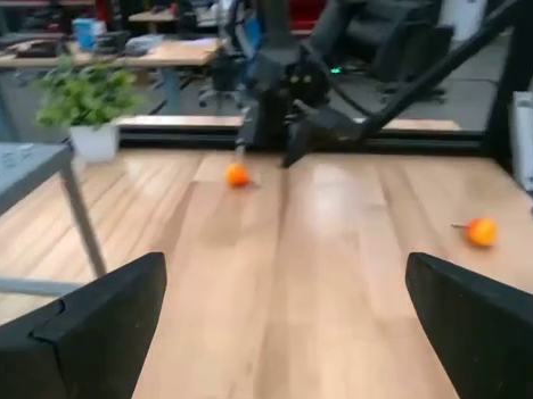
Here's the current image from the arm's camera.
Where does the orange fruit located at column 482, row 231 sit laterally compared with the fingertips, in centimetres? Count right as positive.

+23.5

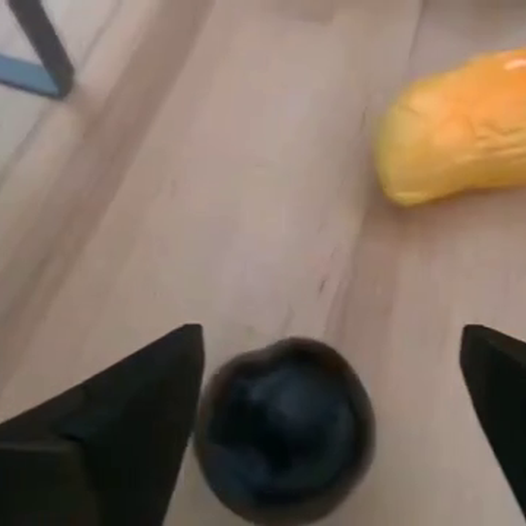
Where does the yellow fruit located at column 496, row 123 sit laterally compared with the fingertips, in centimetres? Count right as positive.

+7.0

